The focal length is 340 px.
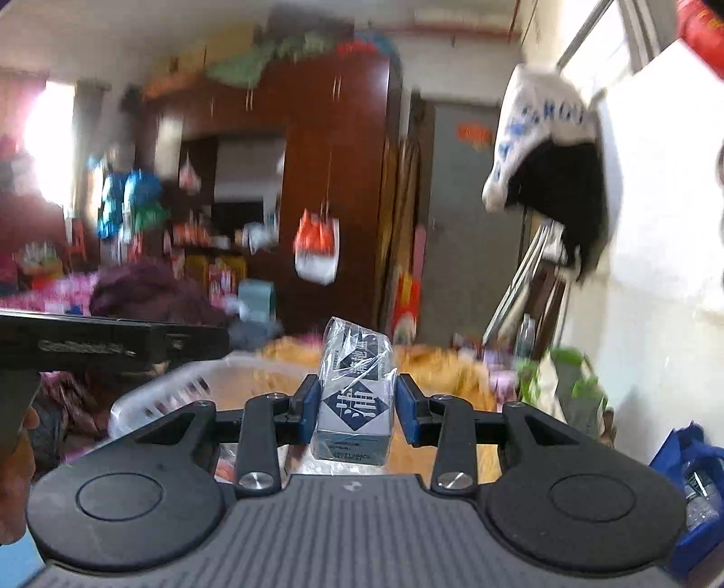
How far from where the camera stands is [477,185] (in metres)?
2.38

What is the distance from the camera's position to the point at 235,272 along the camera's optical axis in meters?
2.58

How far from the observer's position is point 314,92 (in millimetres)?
2216

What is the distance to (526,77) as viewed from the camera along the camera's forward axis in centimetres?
91.4

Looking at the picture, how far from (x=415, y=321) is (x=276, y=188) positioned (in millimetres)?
1712

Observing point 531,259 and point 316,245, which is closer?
point 531,259

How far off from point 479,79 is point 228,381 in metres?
3.06

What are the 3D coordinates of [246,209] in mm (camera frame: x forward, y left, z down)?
(2860, 1003, -847)

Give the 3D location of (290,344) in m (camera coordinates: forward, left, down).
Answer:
(1.334, 0.271, 0.167)

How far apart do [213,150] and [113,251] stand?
1.43m

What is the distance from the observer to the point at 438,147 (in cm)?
239.0

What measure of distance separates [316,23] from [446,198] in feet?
6.38

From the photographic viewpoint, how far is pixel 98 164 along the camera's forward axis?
250.7cm

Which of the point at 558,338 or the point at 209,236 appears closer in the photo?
the point at 558,338

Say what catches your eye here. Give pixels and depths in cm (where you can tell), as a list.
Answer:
- blue bag (697, 475)
- grey door (470, 217): 244.8 cm
- dark wooden wardrobe (326, 181): 235.4 cm

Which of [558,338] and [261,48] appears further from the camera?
[261,48]

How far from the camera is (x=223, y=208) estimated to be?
2.93 meters

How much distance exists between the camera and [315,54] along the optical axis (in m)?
2.13
